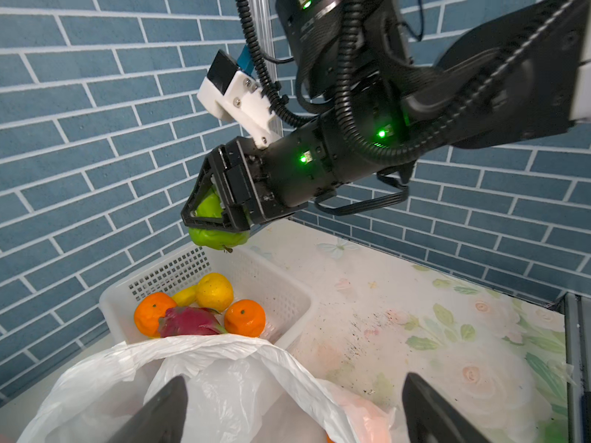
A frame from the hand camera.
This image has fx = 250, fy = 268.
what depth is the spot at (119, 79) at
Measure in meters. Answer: ~0.476 meters
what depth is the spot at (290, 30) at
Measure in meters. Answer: ~0.158 meters
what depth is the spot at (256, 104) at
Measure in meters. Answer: ~0.232 meters
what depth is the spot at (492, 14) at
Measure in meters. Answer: ~0.420 meters
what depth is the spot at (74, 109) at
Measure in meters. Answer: ~0.433 meters
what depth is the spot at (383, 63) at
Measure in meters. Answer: ~0.144 meters
